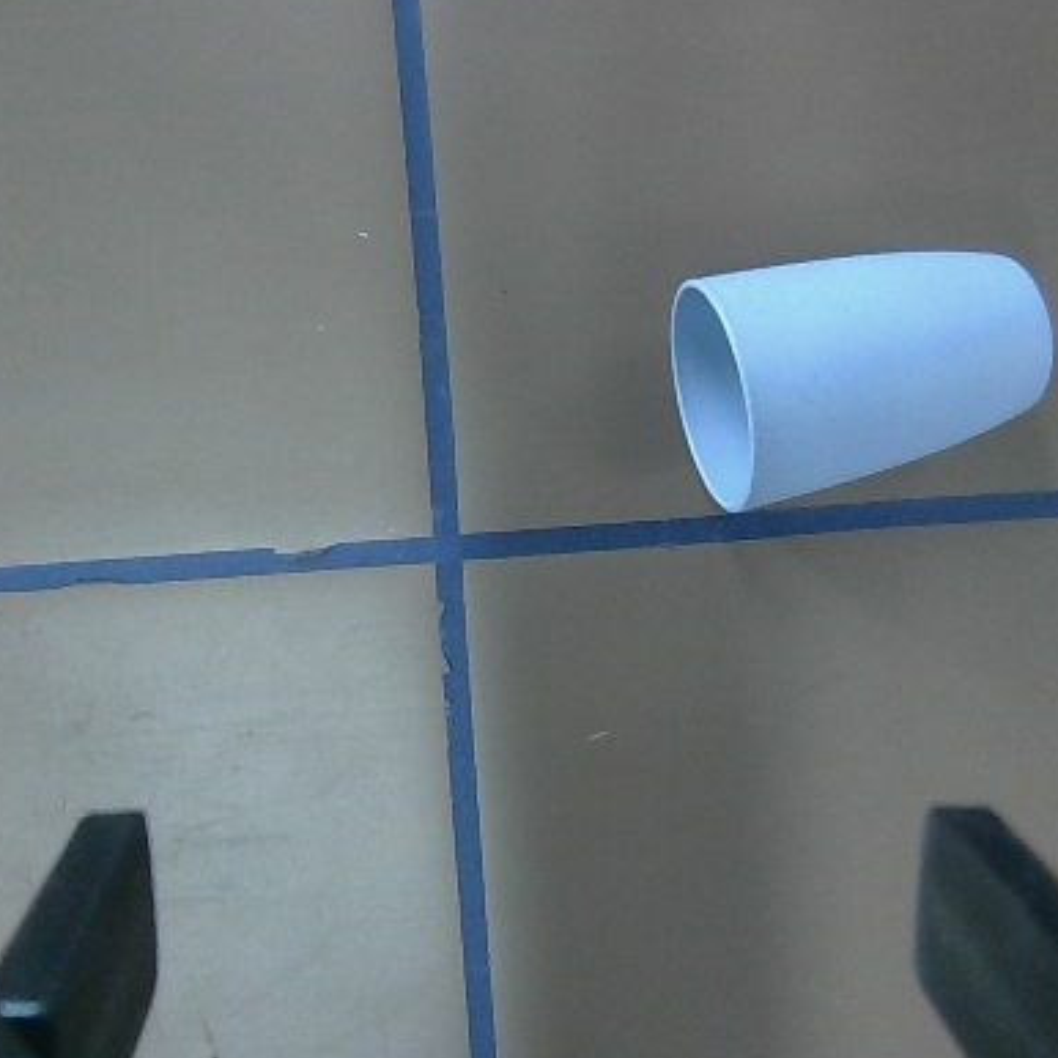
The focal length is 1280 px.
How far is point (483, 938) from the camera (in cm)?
48.5
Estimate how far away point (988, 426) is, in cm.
41.8
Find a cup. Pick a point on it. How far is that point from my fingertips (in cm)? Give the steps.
Where the fingertips would meet: at (534, 838), depth ≈ 15.9 cm
Cup: at (837, 368), depth ≈ 38.9 cm
Ahead = object depth - fingertip depth = 38.9 - 15.9 = 23.0 cm
Right of the fingertips ≈ 10.8 cm
Down from the fingertips ≈ -8.7 cm
Distance = √(ahead² + right² + down²) = √(23.0² + 10.8² + (-8.7)²) = 26.9 cm
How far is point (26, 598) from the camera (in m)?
0.477
